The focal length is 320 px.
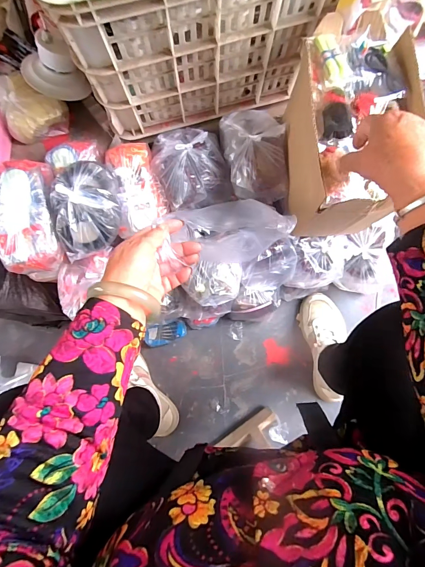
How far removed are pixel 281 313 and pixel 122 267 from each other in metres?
0.53

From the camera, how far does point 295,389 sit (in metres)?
0.76

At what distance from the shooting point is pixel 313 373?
0.76m

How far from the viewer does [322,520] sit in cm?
20.6

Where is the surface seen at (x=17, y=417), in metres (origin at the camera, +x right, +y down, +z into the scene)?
(-0.163, 0.112, 0.273)

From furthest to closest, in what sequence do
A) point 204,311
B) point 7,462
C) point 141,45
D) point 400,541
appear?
point 204,311 → point 141,45 → point 7,462 → point 400,541

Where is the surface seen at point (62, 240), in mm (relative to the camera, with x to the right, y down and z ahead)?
(-258, -75, 554)

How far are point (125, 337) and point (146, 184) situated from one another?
1.202 ft

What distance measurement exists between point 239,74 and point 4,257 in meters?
0.50

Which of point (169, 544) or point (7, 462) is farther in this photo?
point (7, 462)

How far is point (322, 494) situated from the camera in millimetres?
224

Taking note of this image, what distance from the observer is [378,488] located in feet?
0.72

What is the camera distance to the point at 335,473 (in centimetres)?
23.7

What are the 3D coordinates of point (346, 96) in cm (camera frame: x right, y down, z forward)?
(18.4, -25.7, 43.3)

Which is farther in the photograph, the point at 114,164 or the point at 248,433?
the point at 248,433

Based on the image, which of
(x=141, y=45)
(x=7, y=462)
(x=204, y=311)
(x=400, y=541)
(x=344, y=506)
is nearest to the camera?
(x=400, y=541)

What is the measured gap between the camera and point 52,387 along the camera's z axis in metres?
0.28

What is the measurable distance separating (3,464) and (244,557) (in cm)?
19.4

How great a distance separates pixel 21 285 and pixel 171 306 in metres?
0.30

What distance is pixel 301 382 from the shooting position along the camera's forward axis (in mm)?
757

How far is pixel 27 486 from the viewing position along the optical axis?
0.831 feet

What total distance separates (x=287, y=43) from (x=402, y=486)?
587 mm

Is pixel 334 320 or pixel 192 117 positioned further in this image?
pixel 334 320
